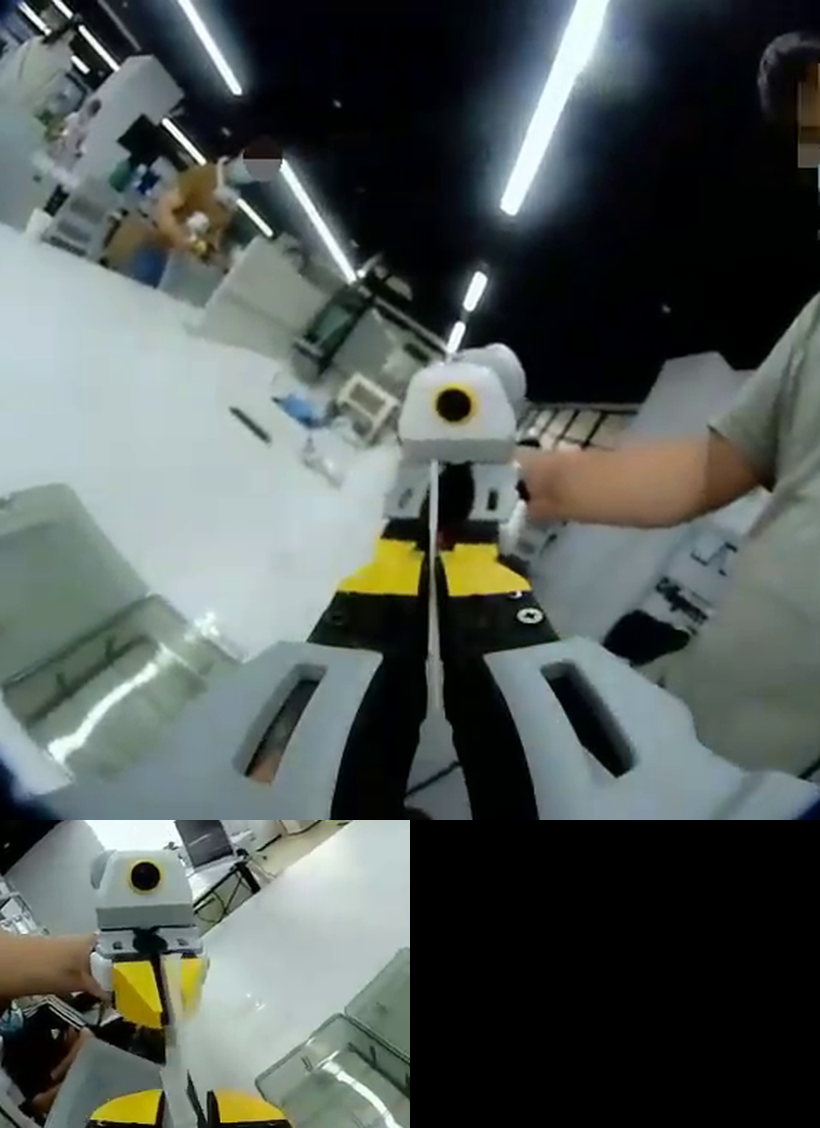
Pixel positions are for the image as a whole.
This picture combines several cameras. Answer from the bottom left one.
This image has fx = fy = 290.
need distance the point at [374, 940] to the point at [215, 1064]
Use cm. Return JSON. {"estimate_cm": 30.9}
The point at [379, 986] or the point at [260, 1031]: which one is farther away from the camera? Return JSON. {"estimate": "point at [260, 1031]"}
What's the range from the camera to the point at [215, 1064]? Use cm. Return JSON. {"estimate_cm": 41.3}
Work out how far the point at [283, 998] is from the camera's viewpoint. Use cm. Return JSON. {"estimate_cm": 43.9}
